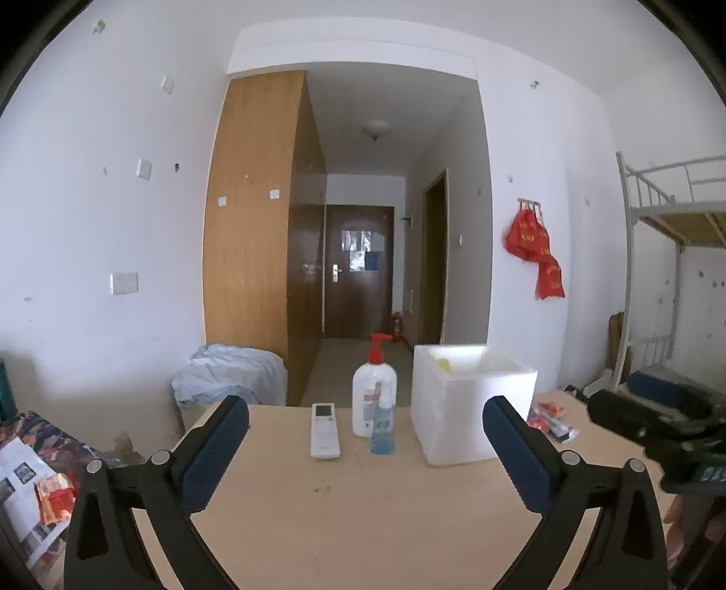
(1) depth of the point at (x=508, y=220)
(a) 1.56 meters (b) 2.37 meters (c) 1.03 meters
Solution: a
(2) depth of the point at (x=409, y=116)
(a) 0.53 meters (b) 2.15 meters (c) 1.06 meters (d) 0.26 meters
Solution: b
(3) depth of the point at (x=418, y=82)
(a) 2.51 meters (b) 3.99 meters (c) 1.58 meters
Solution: c
